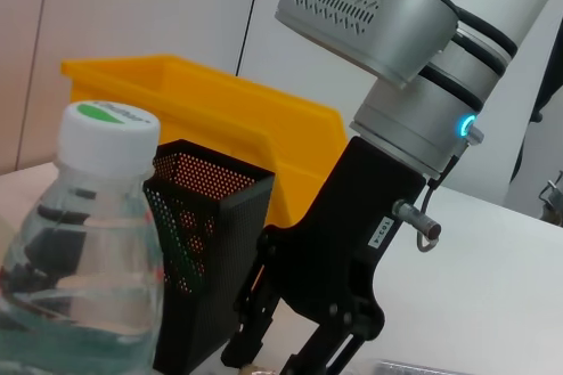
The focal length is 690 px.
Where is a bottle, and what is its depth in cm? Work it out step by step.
Location: (75, 307)
Edges: (16, 235), (159, 251)
Size in pixels = √((159 - 16)² + (251 - 235)²) = 144 px
Real size ≈ 4.7 cm
Depth = focal length × real size / size in pixels = 690 × 4.7 / 144 = 22.5 cm
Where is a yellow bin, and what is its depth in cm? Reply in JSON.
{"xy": [293, 136], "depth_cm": 60.7}
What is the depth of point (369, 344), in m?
0.475
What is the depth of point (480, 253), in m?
0.687
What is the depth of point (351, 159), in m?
0.339
